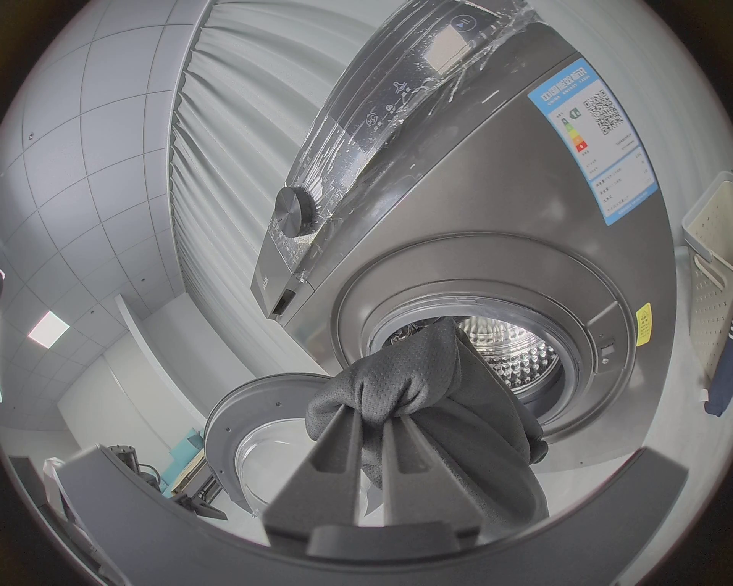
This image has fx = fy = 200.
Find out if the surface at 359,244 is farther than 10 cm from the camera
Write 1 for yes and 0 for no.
1
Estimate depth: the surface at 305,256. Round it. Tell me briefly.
That's 25 cm.
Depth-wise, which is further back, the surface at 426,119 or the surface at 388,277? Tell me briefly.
It's the surface at 388,277.
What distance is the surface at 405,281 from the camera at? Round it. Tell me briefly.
The surface at 405,281 sits about 22 cm away.
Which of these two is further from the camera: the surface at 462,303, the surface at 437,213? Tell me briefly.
It's the surface at 462,303.
